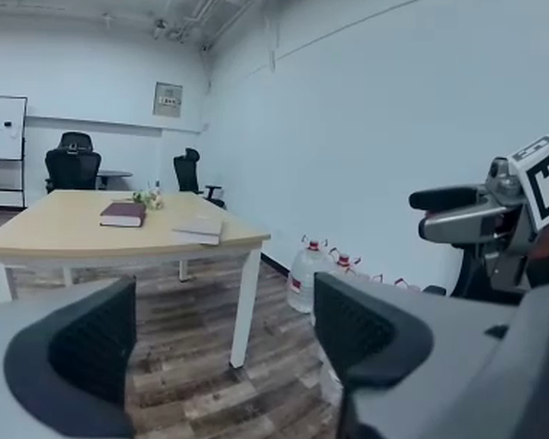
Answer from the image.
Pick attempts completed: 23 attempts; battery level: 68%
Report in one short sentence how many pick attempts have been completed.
23 pick attempts have been completed.
does the camera sit more than 1.5 ft from the red book near (122, 216)
Reply YES or NO.
YES
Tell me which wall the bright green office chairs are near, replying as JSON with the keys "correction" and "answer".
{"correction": "The office chairs are black, not bright green.", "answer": "They are near the white wall at the back of the room."}
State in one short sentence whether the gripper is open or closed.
The gripper is open.
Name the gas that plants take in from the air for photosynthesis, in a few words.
Carbon dioxide
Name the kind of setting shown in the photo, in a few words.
An office-like room
how much further is pixel (119, 47) than the spot near (199, 225) from the cam
Roughly 4.3 ft.
